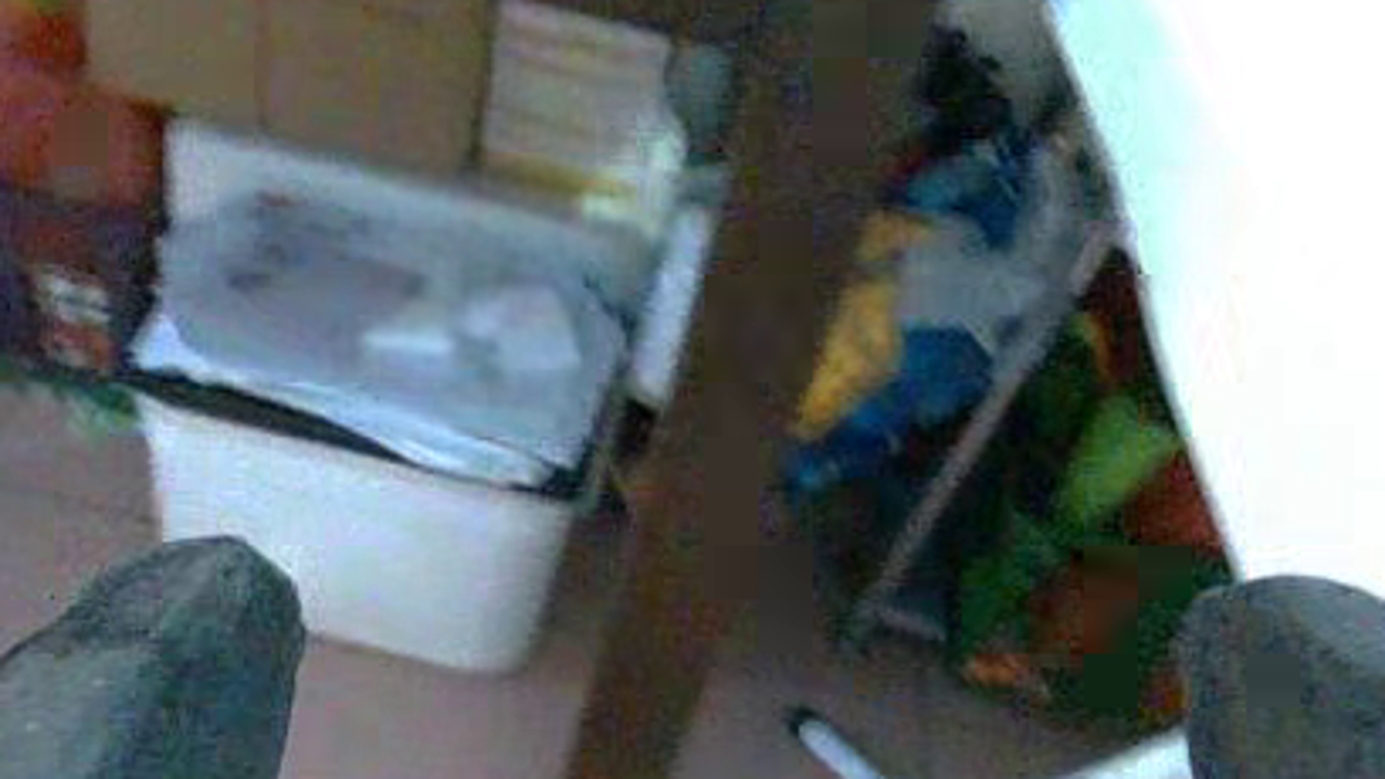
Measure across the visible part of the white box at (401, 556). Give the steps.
Real span ≈ 29.8 cm
Edges: (158, 497), (549, 592)
Span in the image = sqrt((549 - 158)^2 + (592 - 497)^2) = 402 px
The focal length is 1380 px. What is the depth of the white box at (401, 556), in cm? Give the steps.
Distance from the camera = focal length * real span / span in the image = 1380 * 29.8 / 402 = 102.3 cm
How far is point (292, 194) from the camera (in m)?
1.070
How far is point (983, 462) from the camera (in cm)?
104.9
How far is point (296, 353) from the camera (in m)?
0.929
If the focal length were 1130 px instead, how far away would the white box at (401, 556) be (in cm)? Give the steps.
Distance from the camera = focal length * real span / span in the image = 1130 * 29.8 / 402 = 83.8 cm
